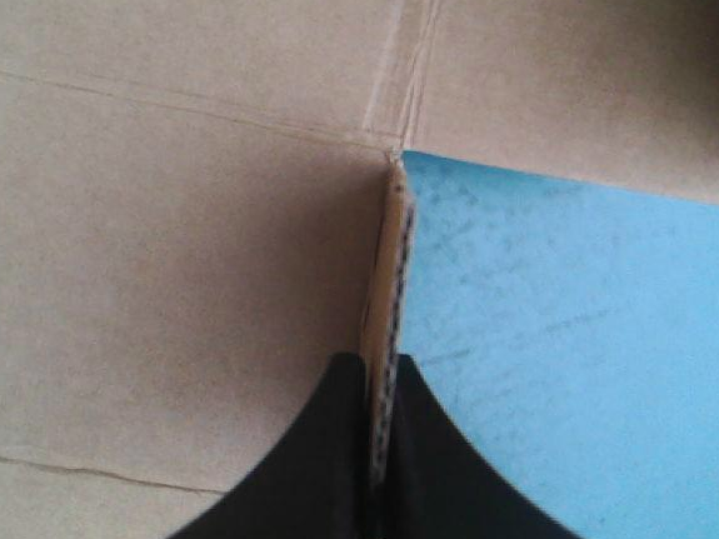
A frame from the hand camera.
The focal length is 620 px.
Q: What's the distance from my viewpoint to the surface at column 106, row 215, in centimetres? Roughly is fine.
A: 20cm.
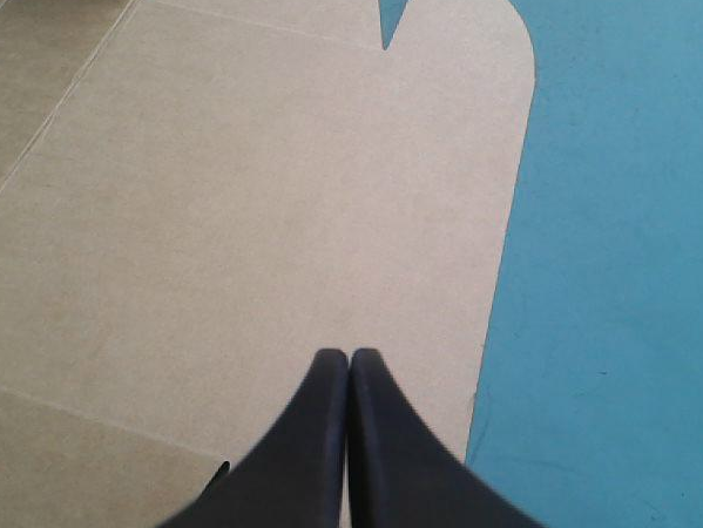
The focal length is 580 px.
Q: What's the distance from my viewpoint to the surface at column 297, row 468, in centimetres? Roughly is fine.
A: 8cm.
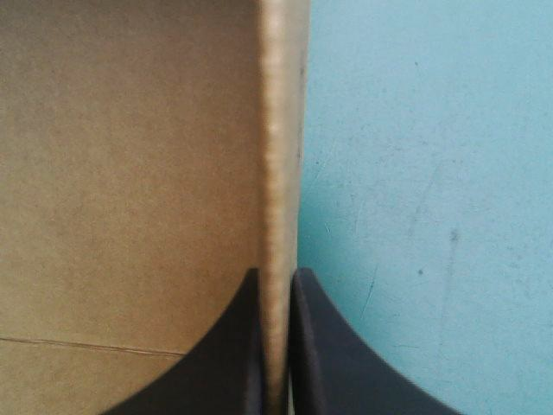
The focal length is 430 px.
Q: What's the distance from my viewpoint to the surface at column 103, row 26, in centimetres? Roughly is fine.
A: 17cm.
